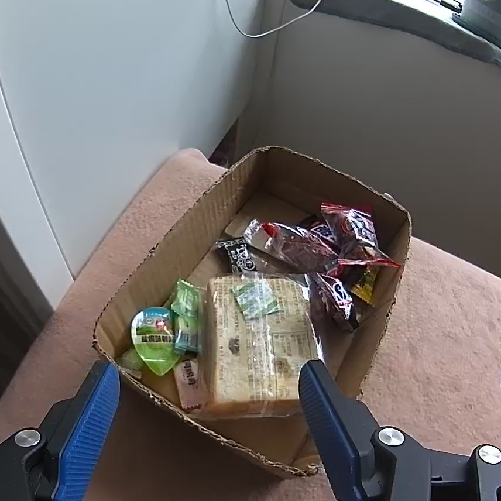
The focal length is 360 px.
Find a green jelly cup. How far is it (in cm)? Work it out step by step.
Position in the image: (152, 341)
Edges: (149, 307), (159, 375)
Size in the image = √((159 - 149)² + (375 - 307)²) = 69 px
Actual size ≈ 5.2 cm
Distance from the camera = focal length · actual size / size in the image = 360 · 5.2 / 69 = 27.1 cm
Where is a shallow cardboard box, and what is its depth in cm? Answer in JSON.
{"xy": [175, 251], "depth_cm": 28.1}
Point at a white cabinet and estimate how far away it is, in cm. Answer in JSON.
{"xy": [98, 30], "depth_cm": 21.4}
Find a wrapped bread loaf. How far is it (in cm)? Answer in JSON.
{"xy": [257, 346], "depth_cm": 24.3}
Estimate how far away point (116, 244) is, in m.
0.33
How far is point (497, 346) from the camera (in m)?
0.29
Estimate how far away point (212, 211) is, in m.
0.31
